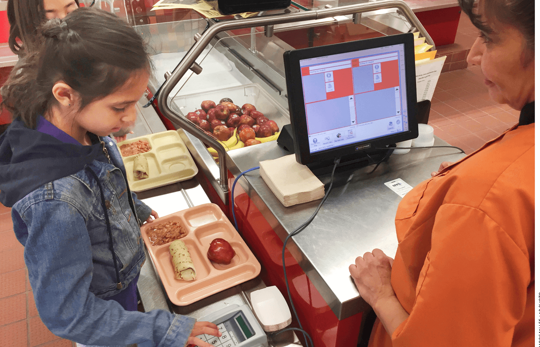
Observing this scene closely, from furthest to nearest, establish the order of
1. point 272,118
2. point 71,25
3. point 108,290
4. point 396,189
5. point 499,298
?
point 272,118 → point 396,189 → point 108,290 → point 71,25 → point 499,298

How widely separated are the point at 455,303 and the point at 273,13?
122 centimetres

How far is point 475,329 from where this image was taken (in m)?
0.65

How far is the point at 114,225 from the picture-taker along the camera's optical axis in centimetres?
105

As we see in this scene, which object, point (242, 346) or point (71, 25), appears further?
point (242, 346)

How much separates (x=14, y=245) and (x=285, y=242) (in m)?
2.43

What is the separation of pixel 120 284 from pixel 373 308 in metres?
0.74

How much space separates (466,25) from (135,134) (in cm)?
619

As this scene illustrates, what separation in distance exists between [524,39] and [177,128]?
1.78 metres

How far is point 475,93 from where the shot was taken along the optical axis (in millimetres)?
4763

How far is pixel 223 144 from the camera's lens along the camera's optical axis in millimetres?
1665

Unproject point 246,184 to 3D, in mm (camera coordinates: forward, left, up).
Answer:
(1342, 88, -39)

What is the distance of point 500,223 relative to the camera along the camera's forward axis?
23.0 inches

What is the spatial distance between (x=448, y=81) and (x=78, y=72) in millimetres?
5264

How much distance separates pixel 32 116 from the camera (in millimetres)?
869

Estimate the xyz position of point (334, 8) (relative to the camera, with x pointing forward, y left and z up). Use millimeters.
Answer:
(1477, -260, 670)

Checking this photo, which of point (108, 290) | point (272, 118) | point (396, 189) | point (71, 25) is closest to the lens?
point (71, 25)

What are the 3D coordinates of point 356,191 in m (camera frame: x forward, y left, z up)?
(1.27, -0.30, -0.06)

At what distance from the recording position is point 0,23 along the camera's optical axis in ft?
12.3

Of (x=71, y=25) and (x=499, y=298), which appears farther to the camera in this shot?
(x=71, y=25)

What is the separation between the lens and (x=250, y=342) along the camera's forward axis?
1103 mm

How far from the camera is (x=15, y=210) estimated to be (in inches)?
33.5

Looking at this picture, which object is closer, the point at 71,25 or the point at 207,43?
the point at 71,25
